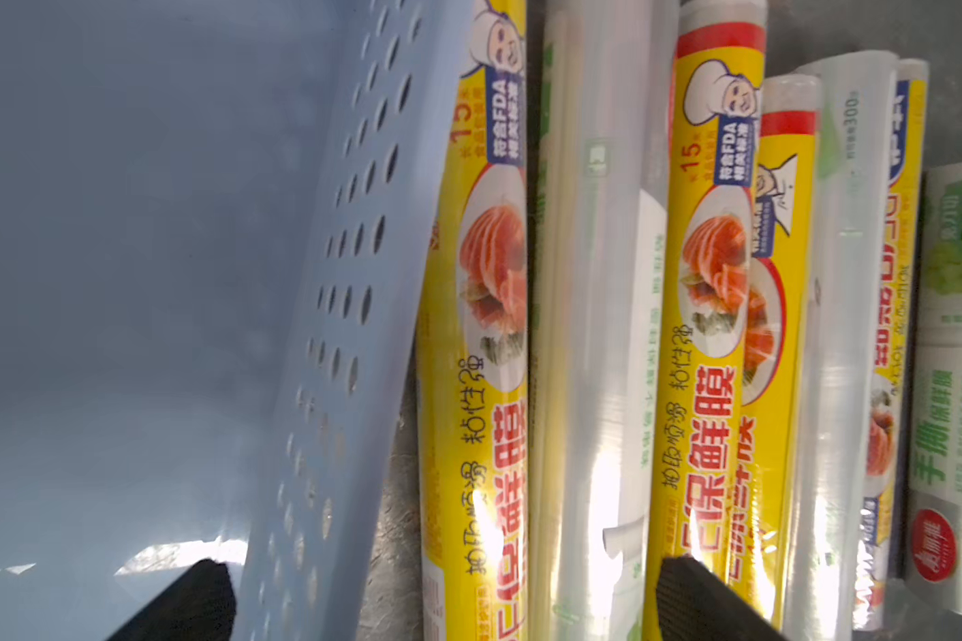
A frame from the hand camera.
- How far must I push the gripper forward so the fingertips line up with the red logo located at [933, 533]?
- ~16.9 cm
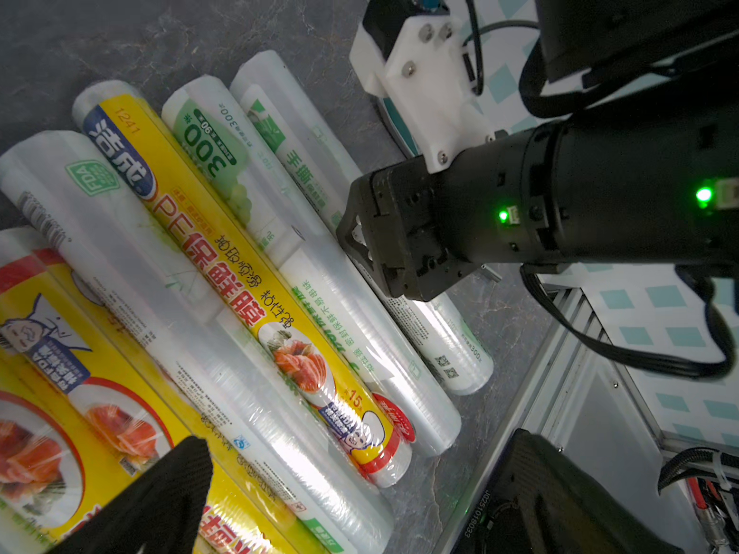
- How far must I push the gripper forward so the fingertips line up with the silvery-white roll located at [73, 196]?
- ~9.9 cm
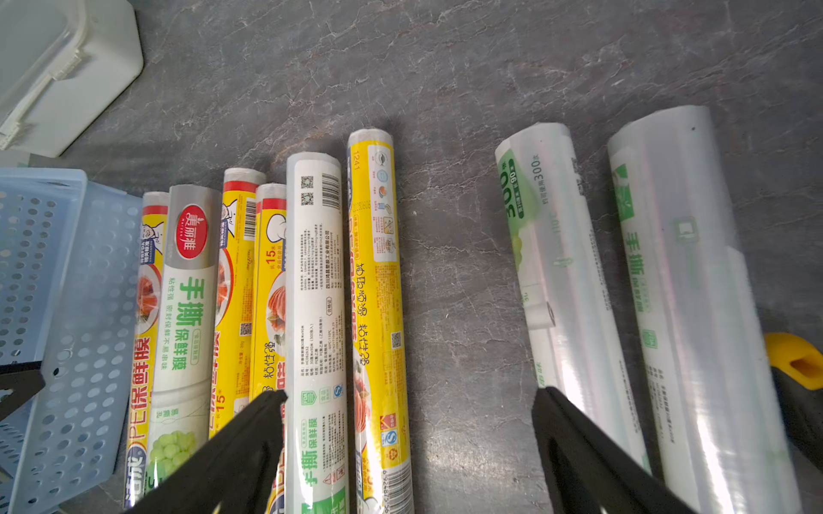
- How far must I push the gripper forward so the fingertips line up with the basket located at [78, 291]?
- ~18.3 cm
